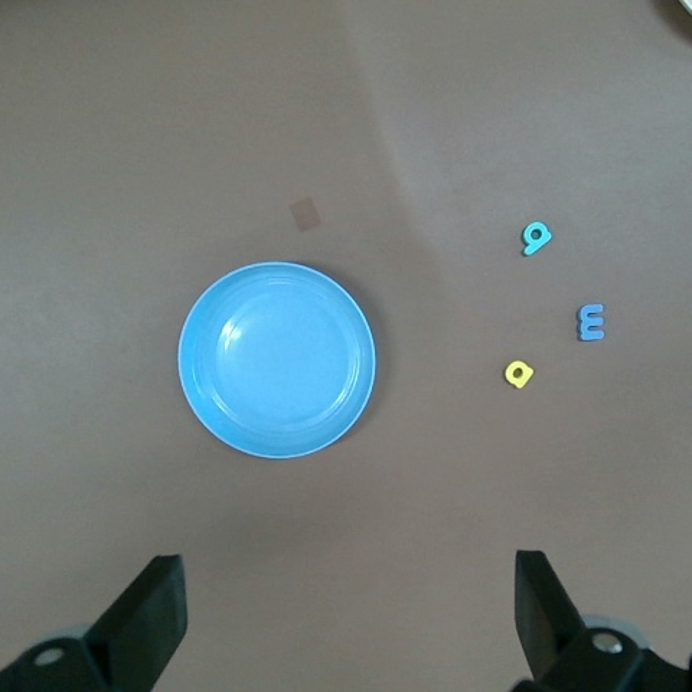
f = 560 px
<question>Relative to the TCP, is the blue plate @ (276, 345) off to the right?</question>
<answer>no</answer>
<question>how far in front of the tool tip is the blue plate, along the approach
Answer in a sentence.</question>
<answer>The blue plate is 41.6 centimetres ahead.</answer>
